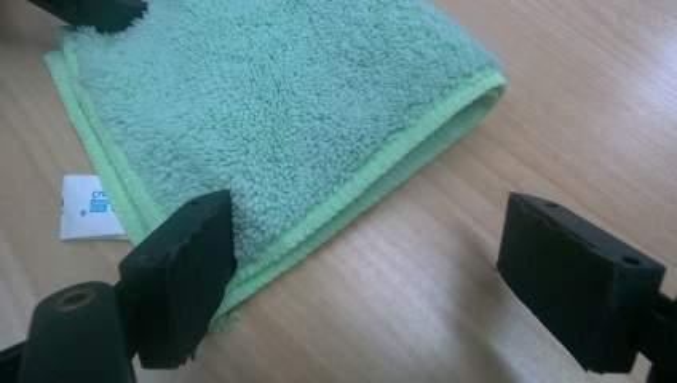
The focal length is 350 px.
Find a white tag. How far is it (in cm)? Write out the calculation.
Location: (88, 208)
Endpoints: (93, 176), (93, 238)
Size in pixels = 238 - 176 = 62 px
Real size ≈ 1.9 cm
Distance from the camera = focal length × real size / size in pixels = 350 × 1.9 / 62 = 10.7 cm
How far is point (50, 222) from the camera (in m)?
0.110
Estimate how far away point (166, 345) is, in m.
0.062
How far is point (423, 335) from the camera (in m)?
0.098
